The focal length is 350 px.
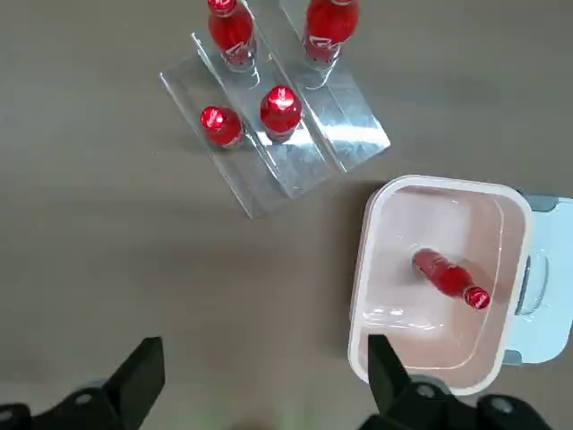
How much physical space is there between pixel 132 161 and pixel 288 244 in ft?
1.038

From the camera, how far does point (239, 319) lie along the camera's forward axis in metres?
0.668

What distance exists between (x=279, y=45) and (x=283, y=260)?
37.6 cm

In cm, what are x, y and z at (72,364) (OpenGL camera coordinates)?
(-42.6, -29.3, -68.2)

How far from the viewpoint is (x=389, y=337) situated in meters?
0.660

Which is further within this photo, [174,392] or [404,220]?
[174,392]

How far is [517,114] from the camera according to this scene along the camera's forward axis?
59.9cm

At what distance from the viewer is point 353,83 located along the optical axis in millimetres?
592

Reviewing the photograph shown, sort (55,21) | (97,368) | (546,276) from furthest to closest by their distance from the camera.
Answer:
(97,368) > (546,276) > (55,21)

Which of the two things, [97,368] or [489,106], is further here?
[97,368]

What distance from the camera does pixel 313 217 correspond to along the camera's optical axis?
633mm

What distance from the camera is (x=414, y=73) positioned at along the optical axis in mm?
589

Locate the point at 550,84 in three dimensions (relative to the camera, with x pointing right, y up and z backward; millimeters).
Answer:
(450, 226, -591)

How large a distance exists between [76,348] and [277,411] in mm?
419

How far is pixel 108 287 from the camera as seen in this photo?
2.151ft

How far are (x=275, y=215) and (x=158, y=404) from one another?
457 mm

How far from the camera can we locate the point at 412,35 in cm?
57.8
